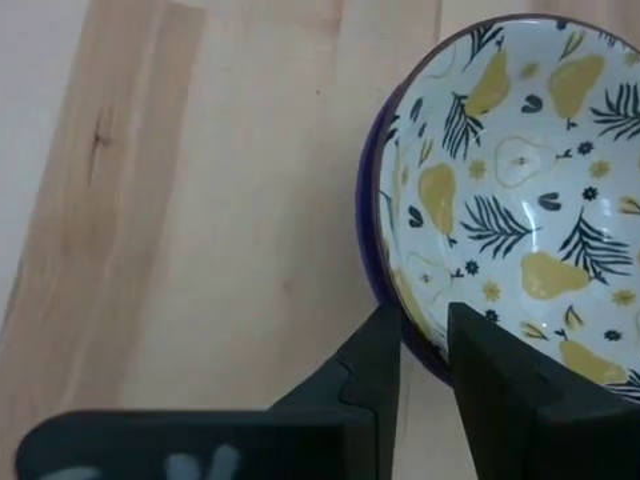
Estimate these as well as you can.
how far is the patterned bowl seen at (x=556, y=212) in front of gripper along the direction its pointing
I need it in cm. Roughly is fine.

5cm

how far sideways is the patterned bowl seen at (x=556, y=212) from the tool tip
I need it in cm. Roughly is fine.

5cm to the right

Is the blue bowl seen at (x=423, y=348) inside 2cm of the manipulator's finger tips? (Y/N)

Y

